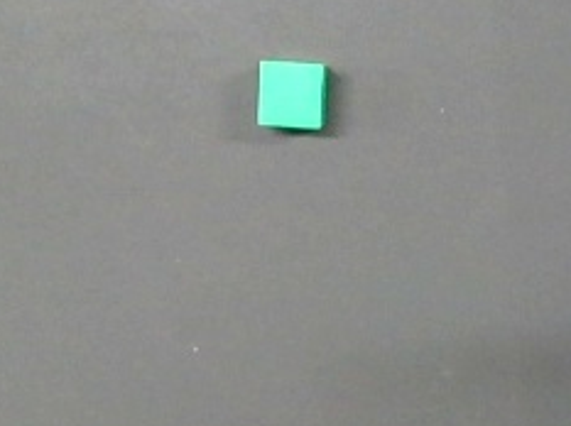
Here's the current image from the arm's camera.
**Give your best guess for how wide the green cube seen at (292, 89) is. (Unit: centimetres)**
3.8 cm

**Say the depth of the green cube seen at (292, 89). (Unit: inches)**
21.3 in

